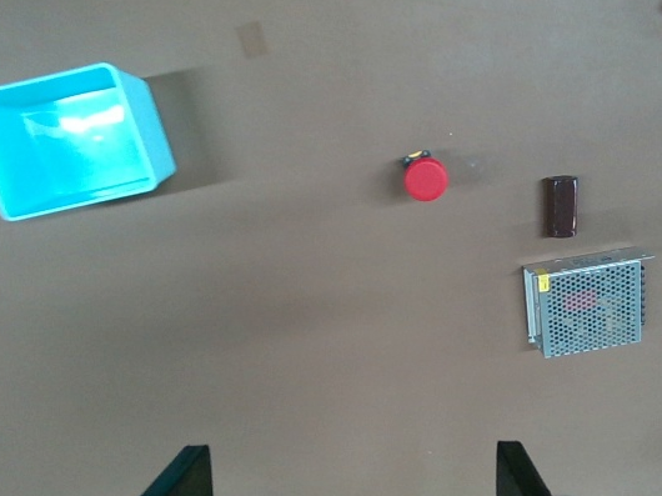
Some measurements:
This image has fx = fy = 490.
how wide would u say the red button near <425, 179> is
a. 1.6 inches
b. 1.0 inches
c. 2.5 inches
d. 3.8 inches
a
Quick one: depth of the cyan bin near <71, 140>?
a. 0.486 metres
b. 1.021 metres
a
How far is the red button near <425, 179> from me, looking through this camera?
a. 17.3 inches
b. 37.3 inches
a
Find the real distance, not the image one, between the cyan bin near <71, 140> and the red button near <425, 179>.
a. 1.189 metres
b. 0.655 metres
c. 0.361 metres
c
